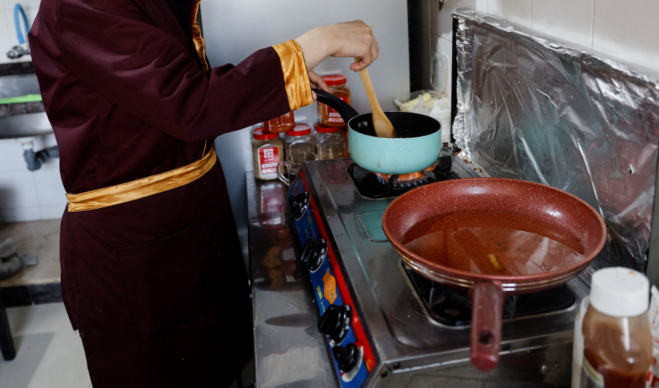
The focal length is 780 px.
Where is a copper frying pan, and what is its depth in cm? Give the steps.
Location: (473, 261)
Endpoints: (388, 237), (601, 247)
Apparent span = sqrt((601 - 388)^2 + (247 - 237)^2) = 213 px
True span ≈ 29.3 cm
Depth = focal length * true span / apparent span = 780 * 29.3 / 213 = 107.3 cm
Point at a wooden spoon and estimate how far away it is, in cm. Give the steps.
Location: (375, 108)
Endpoints: (357, 58), (387, 137)
Apparent span = sqrt((387 - 357)^2 + (137 - 58)^2) = 85 px
True span ≈ 15.3 cm
Depth = focal length * true span / apparent span = 780 * 15.3 / 85 = 140.4 cm
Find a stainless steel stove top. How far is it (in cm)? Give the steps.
Location: (407, 310)
Endpoints: (304, 169), (567, 384)
Apparent span = sqrt((567 - 304)^2 + (384 - 169)^2) = 340 px
True span ≈ 43.9 cm
Depth = focal length * true span / apparent span = 780 * 43.9 / 340 = 100.7 cm
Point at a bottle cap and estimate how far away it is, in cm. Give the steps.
Location: (619, 292)
Endpoints: (590, 286), (649, 297)
Apparent span = sqrt((649 - 590)^2 + (297 - 286)^2) = 60 px
True span ≈ 6.5 cm
Depth = focal length * true span / apparent span = 780 * 6.5 / 60 = 84.5 cm
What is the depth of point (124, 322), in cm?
139.7
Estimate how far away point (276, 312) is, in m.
1.210
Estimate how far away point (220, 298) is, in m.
1.481
